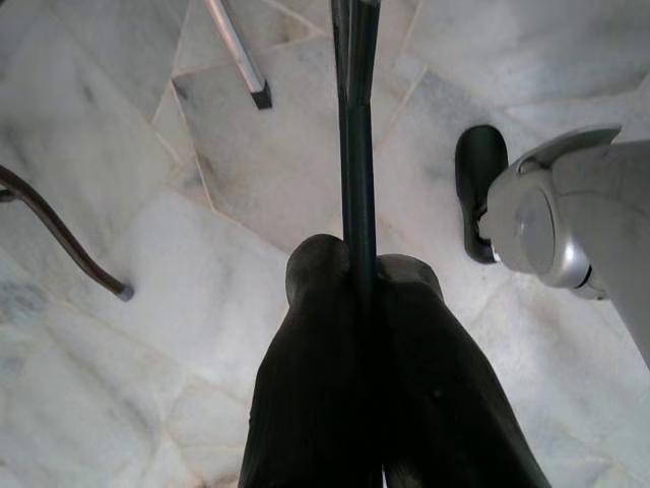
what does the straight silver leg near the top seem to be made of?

shiny metal

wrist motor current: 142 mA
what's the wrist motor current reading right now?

the wrist motor current is 142 mA.

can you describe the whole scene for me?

the camera looks down past two dark gripper fingers, with a thin dark bar running up from between them. the floor is pale, irregular marble-look stone with thin tan lines. a brown curved leg is on the left, a silver leg with a black tip is near the top, and a silver-grey part with a black rounded piece beside it is on the right.

From the camera, how far is the spot at (130,157)? Answer in a sentence.

Relative to the camera, the spot at (130,157) sits at a depth of 666 mm.

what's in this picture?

a black gripper with a long thin dark bar at its tips, seen from above a pale stone-look floor.

